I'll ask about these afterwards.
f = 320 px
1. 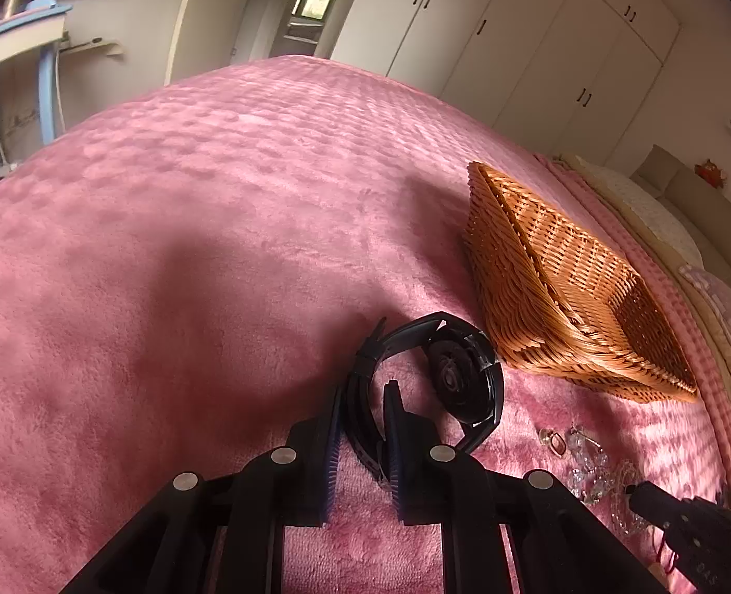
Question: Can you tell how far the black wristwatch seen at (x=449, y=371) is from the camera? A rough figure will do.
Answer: About 126 mm.

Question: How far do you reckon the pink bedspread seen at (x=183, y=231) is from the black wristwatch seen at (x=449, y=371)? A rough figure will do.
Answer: I get 149 mm.

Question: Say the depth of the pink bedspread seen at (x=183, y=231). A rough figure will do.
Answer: 150 mm, roughly.

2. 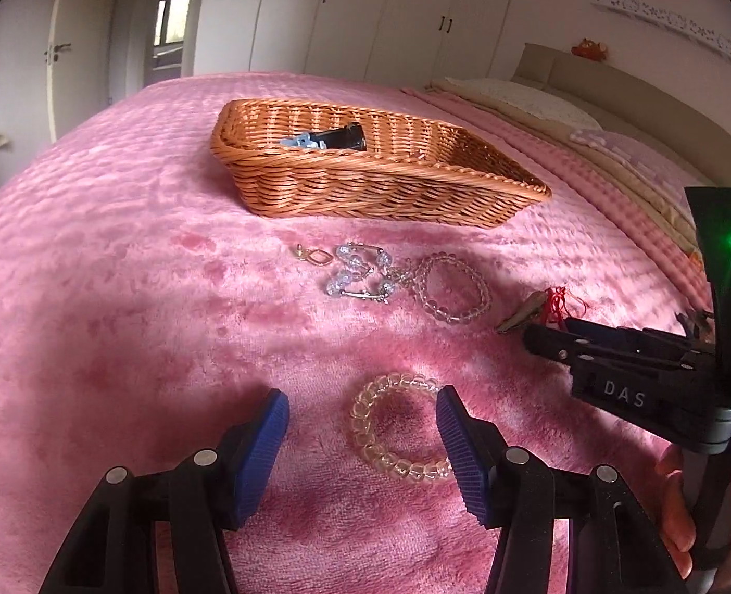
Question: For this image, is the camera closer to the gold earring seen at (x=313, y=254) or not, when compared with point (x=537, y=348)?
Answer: no

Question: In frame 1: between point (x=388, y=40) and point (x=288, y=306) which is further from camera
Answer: Point (x=388, y=40), it's more distant.

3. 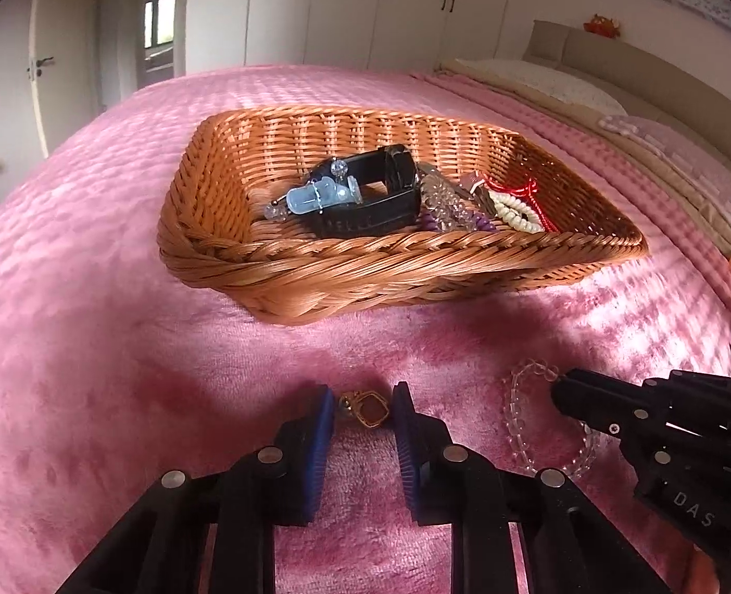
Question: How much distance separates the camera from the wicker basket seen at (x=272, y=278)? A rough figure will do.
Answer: Estimated at 83 mm.

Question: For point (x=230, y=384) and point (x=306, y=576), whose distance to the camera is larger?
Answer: Point (x=230, y=384) lies farther out.

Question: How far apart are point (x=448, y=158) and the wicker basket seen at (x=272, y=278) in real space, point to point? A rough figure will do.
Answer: Roughly 238 mm in a straight line.

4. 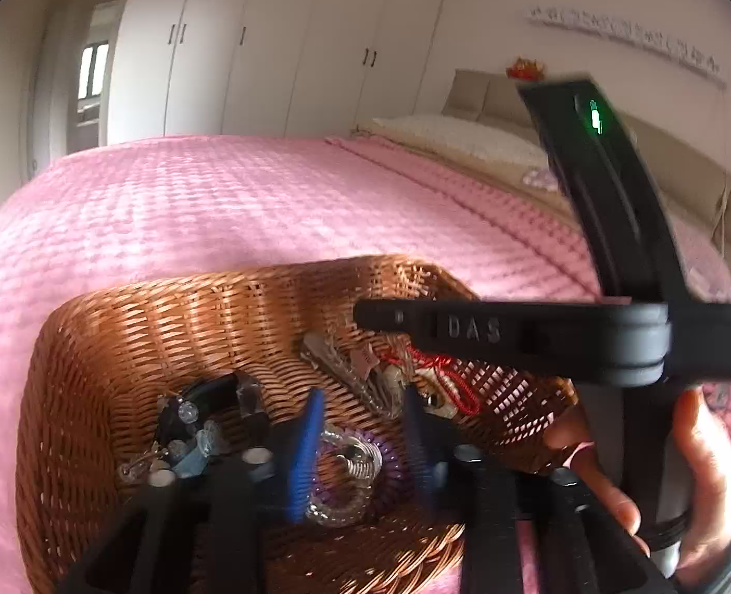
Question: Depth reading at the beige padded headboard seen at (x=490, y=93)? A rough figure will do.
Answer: 1369 mm.

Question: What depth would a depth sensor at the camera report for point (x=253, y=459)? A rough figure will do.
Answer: About 74 mm.

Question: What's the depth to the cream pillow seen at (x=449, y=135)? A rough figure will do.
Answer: 1070 mm from the camera.

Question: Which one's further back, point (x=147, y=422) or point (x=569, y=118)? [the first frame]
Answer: Point (x=569, y=118) is the farther one.

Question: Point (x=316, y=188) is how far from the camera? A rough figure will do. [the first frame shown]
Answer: Depth: 226 mm.

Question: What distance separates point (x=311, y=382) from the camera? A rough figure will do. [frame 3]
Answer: It's 124 mm away.

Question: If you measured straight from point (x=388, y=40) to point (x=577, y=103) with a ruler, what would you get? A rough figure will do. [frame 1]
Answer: It's about 1311 mm.

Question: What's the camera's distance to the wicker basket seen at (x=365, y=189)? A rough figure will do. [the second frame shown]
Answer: 212 mm, roughly.

